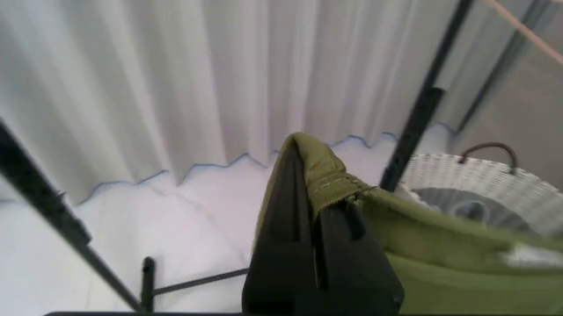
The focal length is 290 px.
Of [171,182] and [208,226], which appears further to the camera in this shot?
[171,182]

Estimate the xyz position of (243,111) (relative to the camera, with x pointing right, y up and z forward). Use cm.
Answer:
(-16.4, 20.9, 123.2)

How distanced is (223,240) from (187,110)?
21.27 inches

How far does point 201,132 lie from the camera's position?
1239 mm

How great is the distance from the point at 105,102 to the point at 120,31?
267 mm

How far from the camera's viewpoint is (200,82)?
1076 mm

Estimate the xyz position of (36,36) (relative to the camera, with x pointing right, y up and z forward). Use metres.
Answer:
(-0.734, 0.372, 0.838)

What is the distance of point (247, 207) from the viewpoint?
123.1 centimetres

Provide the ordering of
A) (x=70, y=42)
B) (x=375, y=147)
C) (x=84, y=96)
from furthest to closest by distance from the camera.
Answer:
1. (x=375, y=147)
2. (x=84, y=96)
3. (x=70, y=42)

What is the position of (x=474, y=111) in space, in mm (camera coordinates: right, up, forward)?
(971, 243, 1420)

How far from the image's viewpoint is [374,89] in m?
1.353

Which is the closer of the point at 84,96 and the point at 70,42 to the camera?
the point at 70,42

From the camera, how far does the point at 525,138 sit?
1.228 meters

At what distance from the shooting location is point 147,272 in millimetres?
971

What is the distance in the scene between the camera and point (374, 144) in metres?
1.545

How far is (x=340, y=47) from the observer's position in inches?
45.58

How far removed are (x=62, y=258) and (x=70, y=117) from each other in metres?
0.519

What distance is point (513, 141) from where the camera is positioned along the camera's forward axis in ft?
4.183

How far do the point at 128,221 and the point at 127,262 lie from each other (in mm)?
183

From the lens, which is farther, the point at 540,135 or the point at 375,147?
the point at 375,147

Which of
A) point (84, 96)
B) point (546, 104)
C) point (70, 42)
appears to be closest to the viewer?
point (70, 42)

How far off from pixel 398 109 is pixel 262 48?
32.21 inches

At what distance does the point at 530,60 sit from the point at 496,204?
728 millimetres
